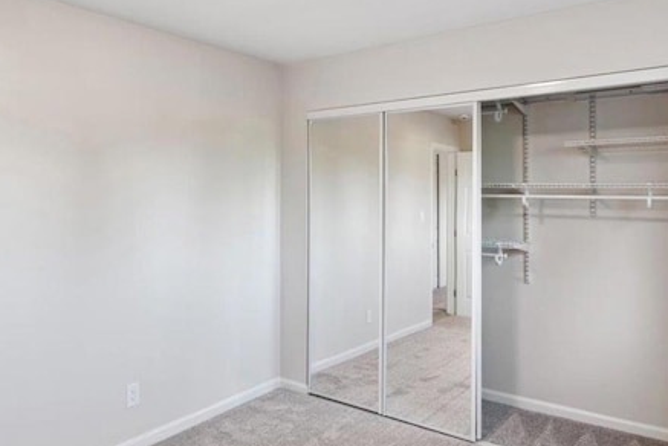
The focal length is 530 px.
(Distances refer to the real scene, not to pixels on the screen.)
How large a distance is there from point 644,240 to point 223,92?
279 cm

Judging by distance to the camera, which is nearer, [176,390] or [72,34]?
[72,34]

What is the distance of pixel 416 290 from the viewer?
12.2 ft

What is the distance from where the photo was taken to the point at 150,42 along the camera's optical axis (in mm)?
3079

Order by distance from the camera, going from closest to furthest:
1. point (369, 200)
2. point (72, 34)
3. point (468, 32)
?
point (72, 34) < point (468, 32) < point (369, 200)

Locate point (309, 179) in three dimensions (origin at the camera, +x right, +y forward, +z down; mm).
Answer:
(-187, 3957, -327)

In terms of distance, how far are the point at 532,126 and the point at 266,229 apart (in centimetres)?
201

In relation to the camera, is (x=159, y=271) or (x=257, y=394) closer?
(x=159, y=271)

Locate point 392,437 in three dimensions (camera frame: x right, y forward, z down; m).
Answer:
(0.34, 3.32, 1.29)

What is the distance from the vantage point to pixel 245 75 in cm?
375

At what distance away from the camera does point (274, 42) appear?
3425 mm

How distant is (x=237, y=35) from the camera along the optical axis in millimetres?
3280

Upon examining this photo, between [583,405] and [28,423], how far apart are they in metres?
3.22

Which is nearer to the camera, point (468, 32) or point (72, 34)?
point (72, 34)

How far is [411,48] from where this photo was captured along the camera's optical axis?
11.2 ft

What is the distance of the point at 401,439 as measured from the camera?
3.31m

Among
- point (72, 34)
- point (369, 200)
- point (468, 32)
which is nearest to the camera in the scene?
point (72, 34)

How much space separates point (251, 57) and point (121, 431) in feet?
8.43

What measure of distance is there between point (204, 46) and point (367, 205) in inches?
60.8

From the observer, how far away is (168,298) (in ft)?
10.7

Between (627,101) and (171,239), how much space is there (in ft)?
9.54

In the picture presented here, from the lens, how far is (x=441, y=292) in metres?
3.62

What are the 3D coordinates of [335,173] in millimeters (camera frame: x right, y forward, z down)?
(6, 3890, -366)
